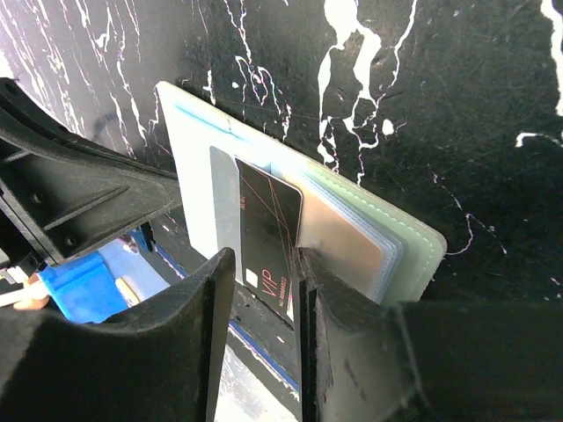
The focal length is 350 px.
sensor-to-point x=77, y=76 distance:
28.8 cm
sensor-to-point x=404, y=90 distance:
9.4 cm
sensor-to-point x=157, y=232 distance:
34.6 cm
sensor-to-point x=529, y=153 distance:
8.0 cm
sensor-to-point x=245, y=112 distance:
14.9 cm
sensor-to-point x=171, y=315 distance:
7.6 cm
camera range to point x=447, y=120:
9.0 cm
